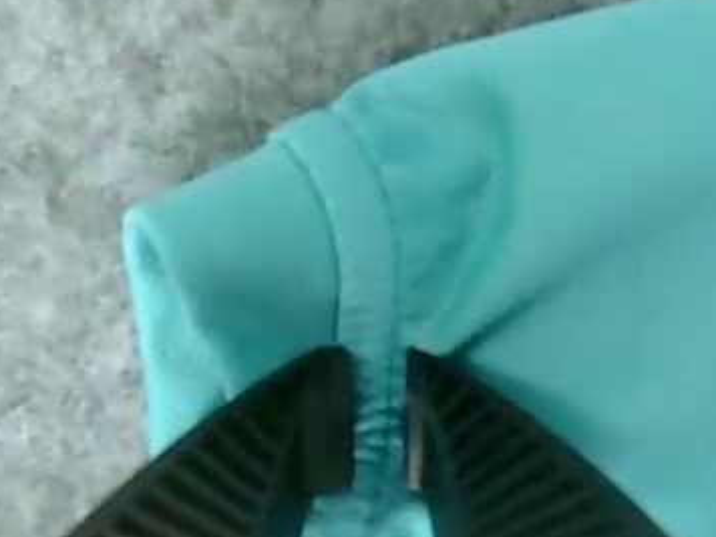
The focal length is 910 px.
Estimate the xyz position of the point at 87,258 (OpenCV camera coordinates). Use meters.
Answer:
(-0.037, -0.001, 0.127)

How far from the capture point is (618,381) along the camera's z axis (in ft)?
0.402

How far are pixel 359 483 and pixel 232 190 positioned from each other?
0.146 feet

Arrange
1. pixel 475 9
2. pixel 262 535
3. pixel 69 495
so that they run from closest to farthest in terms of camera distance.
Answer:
pixel 262 535 < pixel 475 9 < pixel 69 495

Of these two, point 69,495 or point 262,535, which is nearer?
point 262,535

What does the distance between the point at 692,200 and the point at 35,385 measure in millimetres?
94

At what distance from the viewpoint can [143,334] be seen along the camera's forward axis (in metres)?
0.122

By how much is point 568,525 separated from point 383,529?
0.043 metres

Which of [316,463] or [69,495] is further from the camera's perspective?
[69,495]

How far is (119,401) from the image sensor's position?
13.3cm

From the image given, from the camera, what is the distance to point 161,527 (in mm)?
93

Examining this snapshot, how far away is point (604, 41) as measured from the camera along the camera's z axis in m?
0.110

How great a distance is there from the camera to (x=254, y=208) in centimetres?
11.3

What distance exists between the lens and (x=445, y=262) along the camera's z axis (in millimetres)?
118

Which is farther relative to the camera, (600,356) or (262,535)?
(600,356)

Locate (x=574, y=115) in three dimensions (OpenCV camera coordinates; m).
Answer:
(0.027, -0.019, 0.112)

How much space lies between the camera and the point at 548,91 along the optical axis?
11.2 centimetres

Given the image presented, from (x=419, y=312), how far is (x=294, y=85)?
34mm

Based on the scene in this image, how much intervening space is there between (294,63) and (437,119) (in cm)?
2.1

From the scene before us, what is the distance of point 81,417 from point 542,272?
6.9 cm

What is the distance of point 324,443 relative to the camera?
0.116m

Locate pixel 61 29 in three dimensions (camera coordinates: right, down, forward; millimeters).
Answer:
(-38, -31, 119)

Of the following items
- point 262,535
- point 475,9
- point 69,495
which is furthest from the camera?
point 69,495
